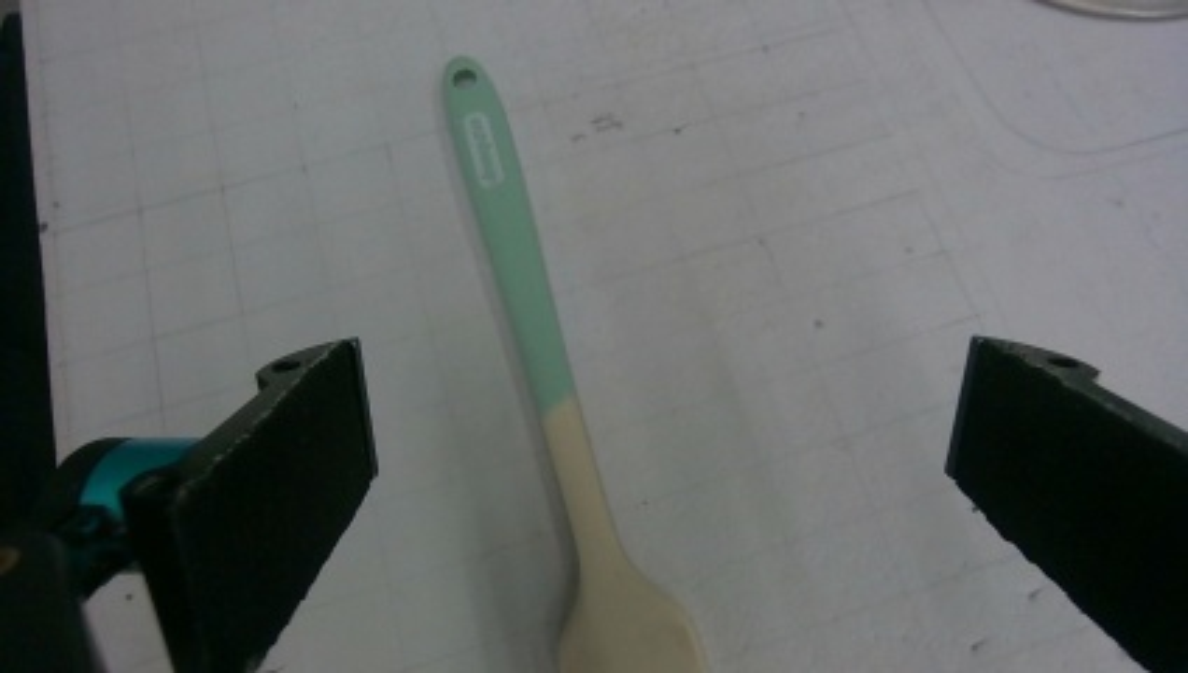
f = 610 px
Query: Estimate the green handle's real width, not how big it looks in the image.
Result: about 14 millimetres
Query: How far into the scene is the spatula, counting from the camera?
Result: about 142 millimetres
